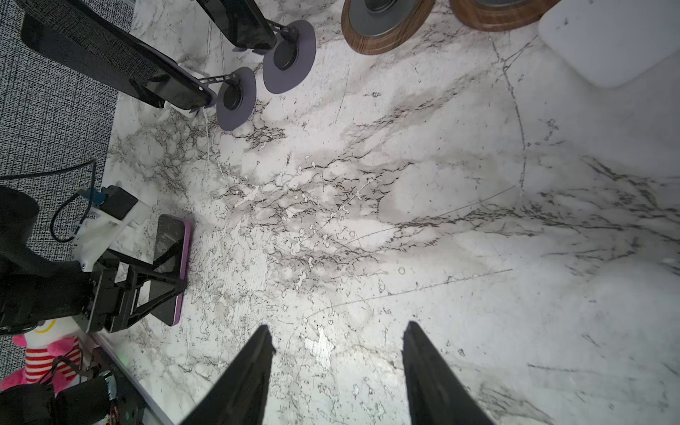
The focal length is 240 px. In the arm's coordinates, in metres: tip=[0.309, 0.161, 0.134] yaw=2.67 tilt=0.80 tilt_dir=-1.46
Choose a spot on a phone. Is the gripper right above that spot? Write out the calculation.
Phone: pixel (171, 234)
Going straight down, the gripper lands at: (400, 291)
Error right in the image ≈ -0.335 m
Error up in the image ≈ 0.054 m
Image right, in the arm's axes = (cos(yaw), sin(yaw)) = (cos(2.67), sin(2.67)) = (-0.891, 0.454)
Image up, in the arm's axes = (-sin(yaw), cos(yaw)) = (-0.454, -0.891)
Move = error right × image right + error up × image up = -0.335 × (-0.891, 0.454) + 0.054 × (-0.454, -0.891) = (0.274, -0.200) m
New position = tip + move = (0.309, 0.161) + (0.274, -0.200) = (0.583, -0.039) m
Distance to move = √(0.274² + (-0.200)²) = 0.339 m
Lined up (within 0.02 m)? 0.339 ≥ 0.02, so no
